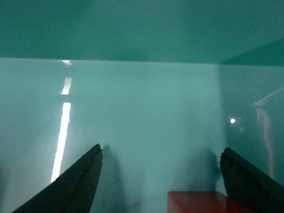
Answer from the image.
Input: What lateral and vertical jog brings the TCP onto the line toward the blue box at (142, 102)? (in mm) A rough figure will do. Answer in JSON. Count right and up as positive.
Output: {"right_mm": -11, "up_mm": 19}
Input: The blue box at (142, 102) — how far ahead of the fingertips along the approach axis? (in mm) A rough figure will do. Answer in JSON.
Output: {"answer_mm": 24}
